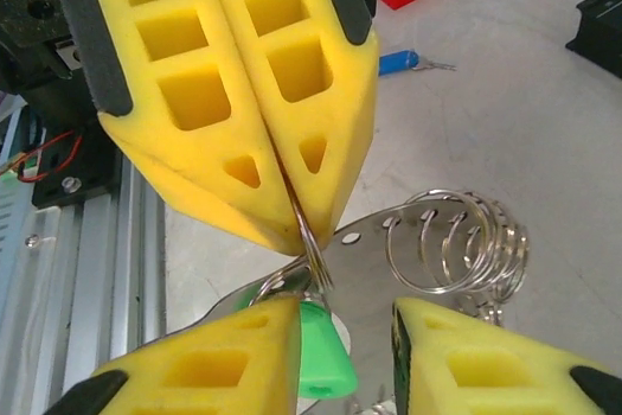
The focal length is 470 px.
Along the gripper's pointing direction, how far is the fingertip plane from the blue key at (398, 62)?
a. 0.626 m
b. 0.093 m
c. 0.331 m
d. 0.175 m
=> c
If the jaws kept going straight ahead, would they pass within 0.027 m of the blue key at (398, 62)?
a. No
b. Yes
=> a
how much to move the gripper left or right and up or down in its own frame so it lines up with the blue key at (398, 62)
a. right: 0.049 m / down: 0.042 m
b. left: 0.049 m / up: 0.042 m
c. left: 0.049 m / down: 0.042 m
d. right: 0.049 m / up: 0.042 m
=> a
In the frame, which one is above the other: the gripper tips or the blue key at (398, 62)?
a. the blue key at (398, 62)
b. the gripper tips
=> a
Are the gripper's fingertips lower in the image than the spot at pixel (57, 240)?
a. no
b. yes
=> b
